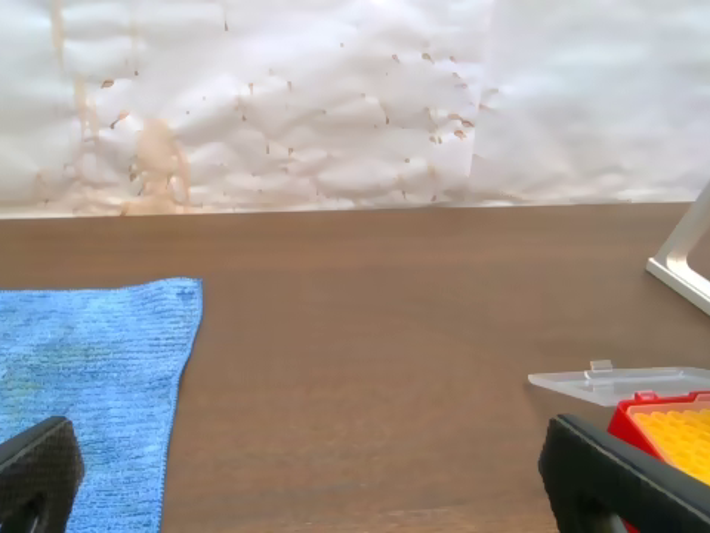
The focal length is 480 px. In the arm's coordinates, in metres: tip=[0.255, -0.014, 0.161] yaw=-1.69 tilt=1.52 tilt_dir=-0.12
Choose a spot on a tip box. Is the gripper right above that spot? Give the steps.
Tip box: at (703, 430)
Spot straight below the gripper: below the image
Error right in the image ≈ 0.194 m
Error up in the image ≈ 0.111 m
Image right, in the arm's axes = (cos(yaw), sin(yaw)) = (cos(-1.69), sin(-1.69)) = (-0.119, -0.993)
Image up, in the arm's axes = (-sin(yaw), cos(yaw)) = (0.993, -0.119)
Move = error right * image right + error up * image up = 0.194 * (-0.119, -0.993) + 0.111 * (0.993, -0.119) = (0.087, -0.206) m
New position = tip + move = (0.255, -0.014) + (0.087, -0.206) = (0.342, -0.220) m
Length of the move = sqrt(0.087^2 + (-0.206)^2) = 0.224 m
Lined up (within 0.02 m)? 0.224 >= 0.02, so no
